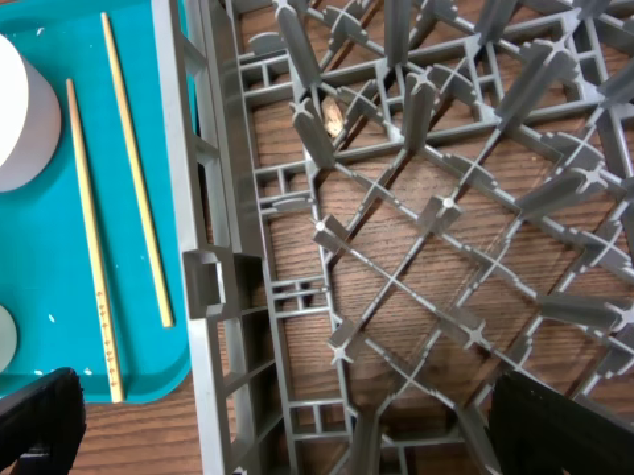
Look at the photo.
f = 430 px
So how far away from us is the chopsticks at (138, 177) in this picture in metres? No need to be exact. 0.29
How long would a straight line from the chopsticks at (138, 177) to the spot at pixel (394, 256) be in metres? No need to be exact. 0.18
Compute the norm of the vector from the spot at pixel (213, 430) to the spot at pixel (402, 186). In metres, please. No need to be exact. 0.18
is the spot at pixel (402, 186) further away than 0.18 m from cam yes
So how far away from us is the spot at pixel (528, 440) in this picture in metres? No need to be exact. 0.08
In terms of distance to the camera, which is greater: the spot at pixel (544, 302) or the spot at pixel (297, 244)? spot at pixel (297, 244)
